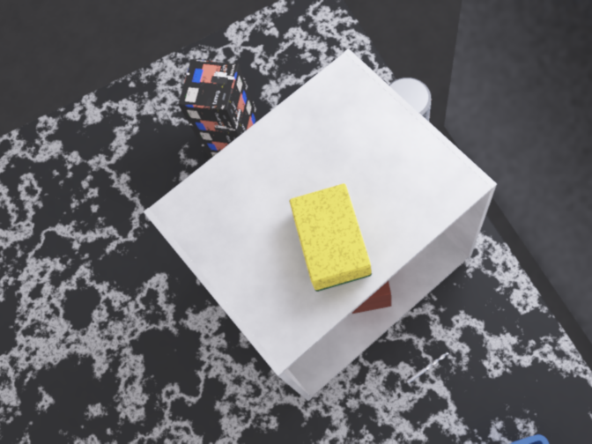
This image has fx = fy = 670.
[request] From where this photo was taken, how far away is the sponge at column 330, row 237?
[reply] It's 0.670 metres away.
[request] For the log: distance between the sponge at column 330, row 237 and the box at column 217, row 104?
[reply] Estimated: 0.285 metres.
[request] camera to the box at column 217, row 104 distance pls
[reply] It's 0.858 metres away.
[request] Okay, the spot at column 366, row 225 versus the spot at column 5, row 367: which one's closer to the camera?
[reply] the spot at column 366, row 225
[request] What distance separates the spot at column 391, row 378 from the camera?
[reply] The spot at column 391, row 378 sits about 0.892 metres away.
[request] From this vantage point, how far off is the spot at column 304, row 23?
[reply] 1.112 metres or so.
[request] How far does the spot at column 391, row 378 sit from the spot at column 338, row 171?
[reply] Somewhere around 0.319 metres.
